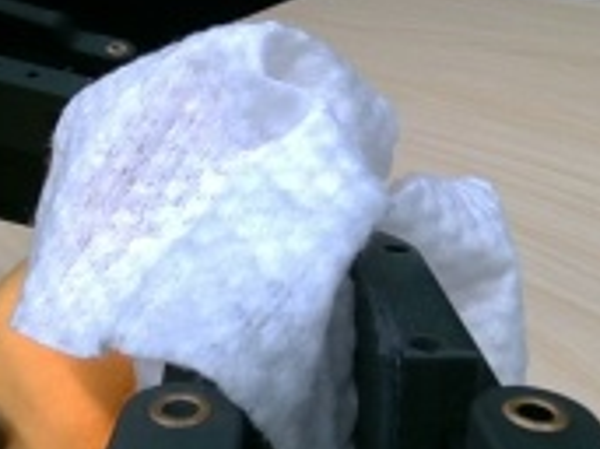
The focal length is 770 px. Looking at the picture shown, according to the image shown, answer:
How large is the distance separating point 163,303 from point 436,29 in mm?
520

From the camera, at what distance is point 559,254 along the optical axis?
320mm

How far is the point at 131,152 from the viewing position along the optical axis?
0.271 ft

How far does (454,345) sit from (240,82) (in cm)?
3.6

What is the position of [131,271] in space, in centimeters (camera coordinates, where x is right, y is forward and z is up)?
(-1.8, 8.1, -0.5)

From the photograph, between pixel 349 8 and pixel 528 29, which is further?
pixel 349 8

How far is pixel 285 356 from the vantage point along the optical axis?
0.079 metres

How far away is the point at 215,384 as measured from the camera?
7.7cm

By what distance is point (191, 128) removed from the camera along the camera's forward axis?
0.083 metres

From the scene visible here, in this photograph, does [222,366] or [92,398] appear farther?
[92,398]

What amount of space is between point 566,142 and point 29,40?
289 millimetres

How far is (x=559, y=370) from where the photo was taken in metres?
0.265

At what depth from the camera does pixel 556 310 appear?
29.1 cm

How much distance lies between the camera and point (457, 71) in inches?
19.42

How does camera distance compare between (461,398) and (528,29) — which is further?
(528,29)

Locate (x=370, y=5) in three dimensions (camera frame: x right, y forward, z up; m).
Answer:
(0.057, 0.637, 0.180)

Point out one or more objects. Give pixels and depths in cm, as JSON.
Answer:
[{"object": "wipe", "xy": [212, 194], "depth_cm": 8.2}]
